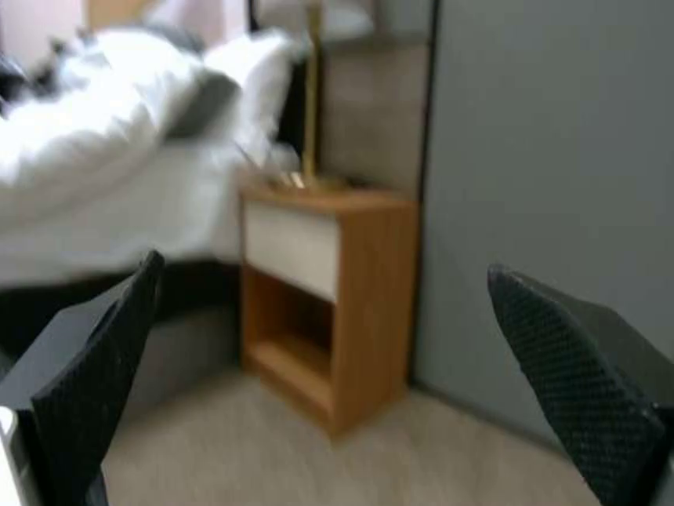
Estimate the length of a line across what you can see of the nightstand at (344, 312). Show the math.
True span ~ 49.2 cm
Edge pixels: (242, 311), (411, 314)
Apparent span = sqrt((411 - 242)**2 + (314 - 311)**2) = 169 px
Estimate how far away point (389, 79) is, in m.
1.070
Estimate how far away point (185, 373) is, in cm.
107.9
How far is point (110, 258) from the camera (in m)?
0.830
